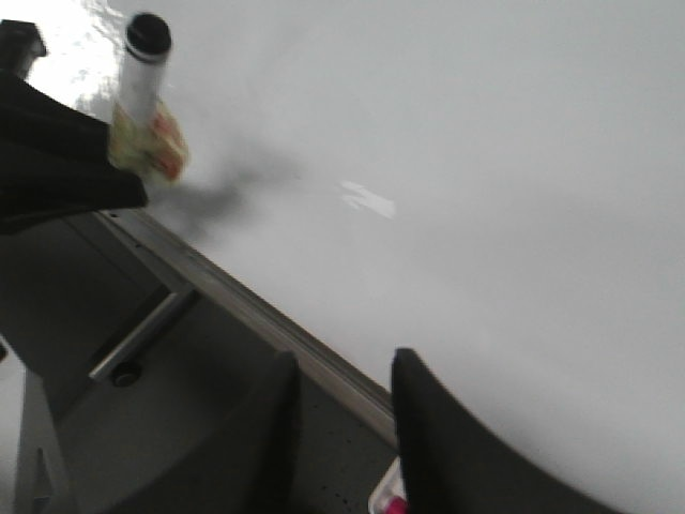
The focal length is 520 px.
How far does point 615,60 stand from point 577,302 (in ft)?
0.27

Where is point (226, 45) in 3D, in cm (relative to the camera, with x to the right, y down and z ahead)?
(-6.6, -10.9, 28.8)

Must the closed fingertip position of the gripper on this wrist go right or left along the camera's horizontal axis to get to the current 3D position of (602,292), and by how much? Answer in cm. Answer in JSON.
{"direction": "right", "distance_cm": 8.8}

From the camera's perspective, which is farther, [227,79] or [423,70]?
[227,79]

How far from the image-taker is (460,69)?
20.8 centimetres

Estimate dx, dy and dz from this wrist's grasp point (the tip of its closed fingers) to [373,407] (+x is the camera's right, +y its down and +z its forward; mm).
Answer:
(11, 42, 123)

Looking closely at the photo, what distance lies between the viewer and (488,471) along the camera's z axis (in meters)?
0.07

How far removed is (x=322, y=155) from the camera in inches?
9.95

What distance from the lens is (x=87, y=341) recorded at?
1.22m

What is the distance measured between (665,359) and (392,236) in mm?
111

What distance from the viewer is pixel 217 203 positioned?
30.3 cm

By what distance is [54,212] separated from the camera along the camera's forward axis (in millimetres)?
242

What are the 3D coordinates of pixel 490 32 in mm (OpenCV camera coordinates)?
(55, -81, 201)

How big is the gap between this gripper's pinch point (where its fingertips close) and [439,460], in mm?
26

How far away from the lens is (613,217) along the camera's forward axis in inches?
7.10

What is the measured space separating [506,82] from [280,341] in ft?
0.54

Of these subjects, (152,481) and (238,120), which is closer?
(152,481)

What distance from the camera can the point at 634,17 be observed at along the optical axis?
17.4 centimetres

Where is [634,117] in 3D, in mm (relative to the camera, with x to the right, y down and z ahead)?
(95, -43, 175)

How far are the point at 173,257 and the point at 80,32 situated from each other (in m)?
0.19

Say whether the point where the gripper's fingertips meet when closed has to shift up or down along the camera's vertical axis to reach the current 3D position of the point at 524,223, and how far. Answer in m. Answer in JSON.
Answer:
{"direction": "up", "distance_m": 0.040}

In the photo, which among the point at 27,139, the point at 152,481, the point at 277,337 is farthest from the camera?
the point at 277,337

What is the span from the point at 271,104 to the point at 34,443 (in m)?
0.37

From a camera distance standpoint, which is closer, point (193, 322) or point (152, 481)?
point (152, 481)

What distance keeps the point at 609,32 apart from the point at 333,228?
13.6 cm

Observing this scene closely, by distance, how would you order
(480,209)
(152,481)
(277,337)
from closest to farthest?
(152,481) → (480,209) → (277,337)

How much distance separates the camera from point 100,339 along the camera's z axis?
1.25m
